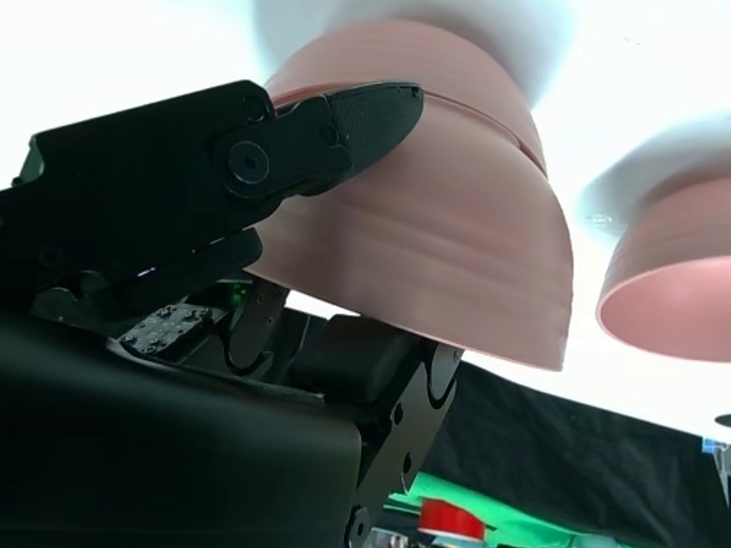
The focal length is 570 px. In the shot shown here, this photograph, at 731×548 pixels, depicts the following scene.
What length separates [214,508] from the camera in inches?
2.74

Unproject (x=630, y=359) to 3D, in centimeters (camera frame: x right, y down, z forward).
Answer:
(21.6, 6.9, 45.6)

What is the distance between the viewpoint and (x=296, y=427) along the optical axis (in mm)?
81

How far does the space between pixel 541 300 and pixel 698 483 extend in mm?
830

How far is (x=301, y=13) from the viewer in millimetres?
225

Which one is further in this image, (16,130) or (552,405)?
(552,405)

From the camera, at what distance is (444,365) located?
0.138 m

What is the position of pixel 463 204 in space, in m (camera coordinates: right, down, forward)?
(0.023, -0.016, 0.133)

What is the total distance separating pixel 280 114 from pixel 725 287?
274 millimetres

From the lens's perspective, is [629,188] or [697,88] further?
[629,188]

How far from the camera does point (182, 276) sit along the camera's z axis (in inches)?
3.64

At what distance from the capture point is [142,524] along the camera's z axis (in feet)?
0.207

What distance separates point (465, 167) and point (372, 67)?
0.045 m

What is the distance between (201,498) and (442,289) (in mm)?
74

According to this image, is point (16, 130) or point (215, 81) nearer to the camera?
point (215, 81)

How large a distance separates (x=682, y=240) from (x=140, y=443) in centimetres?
22.2

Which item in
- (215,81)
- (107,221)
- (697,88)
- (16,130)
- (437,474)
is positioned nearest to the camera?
(107,221)

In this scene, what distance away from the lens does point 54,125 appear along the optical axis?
330mm

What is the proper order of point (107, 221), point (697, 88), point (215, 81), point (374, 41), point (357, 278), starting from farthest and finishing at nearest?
point (215, 81) → point (697, 88) → point (374, 41) → point (357, 278) → point (107, 221)

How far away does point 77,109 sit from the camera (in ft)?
1.026

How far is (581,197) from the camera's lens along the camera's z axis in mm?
292

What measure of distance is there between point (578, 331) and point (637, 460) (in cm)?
46.4

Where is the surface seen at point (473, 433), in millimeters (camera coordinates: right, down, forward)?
(148, 218, 775)
